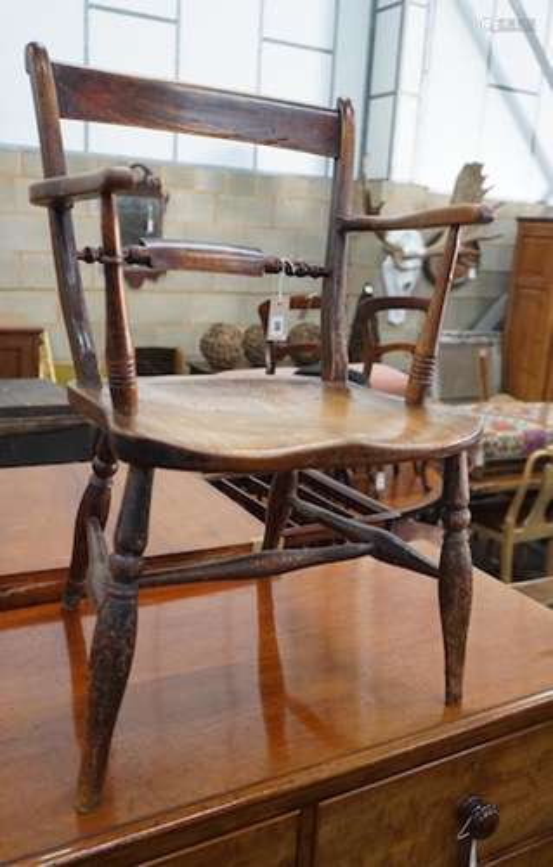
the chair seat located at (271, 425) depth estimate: 4.9 ft.
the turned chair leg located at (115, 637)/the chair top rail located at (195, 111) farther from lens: The chair top rail.
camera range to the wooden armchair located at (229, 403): 5.4 ft.
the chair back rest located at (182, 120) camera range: 5.5 ft.
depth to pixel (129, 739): 4.9 ft.
